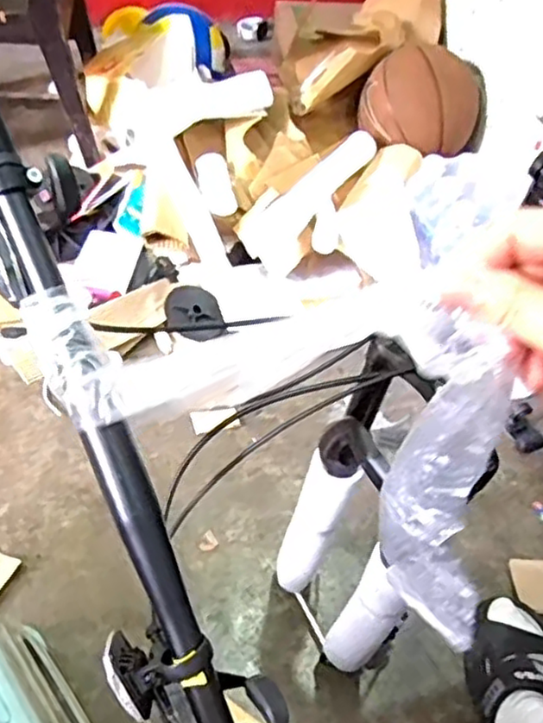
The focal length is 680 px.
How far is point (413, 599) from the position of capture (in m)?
0.452

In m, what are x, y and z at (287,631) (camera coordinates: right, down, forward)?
(0.021, 0.345, 0.845)

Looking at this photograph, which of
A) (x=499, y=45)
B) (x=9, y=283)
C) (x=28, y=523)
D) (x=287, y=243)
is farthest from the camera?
(x=499, y=45)

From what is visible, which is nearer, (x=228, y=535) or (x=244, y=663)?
(x=244, y=663)

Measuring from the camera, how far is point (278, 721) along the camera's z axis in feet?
1.332

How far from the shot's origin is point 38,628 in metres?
0.828

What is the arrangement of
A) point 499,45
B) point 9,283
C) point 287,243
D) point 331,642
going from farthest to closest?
point 499,45 → point 287,243 → point 331,642 → point 9,283

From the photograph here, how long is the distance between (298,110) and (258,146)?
0.332ft

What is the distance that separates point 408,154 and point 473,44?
31.5 centimetres

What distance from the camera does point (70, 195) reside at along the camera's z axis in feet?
1.514

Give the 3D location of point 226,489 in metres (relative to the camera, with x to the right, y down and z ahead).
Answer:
(-0.063, 0.181, 0.946)

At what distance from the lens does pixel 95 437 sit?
0.431 m

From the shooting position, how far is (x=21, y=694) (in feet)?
1.919

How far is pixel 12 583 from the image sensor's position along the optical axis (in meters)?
0.856

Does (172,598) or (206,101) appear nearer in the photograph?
(172,598)

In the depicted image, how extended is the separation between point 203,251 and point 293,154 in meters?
0.267

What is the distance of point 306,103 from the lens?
1.363 metres

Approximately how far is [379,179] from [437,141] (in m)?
0.155

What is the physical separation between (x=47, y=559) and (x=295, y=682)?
368mm

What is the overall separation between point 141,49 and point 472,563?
1114 millimetres

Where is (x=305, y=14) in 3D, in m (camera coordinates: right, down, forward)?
(0.071, -0.737, 1.529)

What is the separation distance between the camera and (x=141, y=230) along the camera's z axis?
1189mm
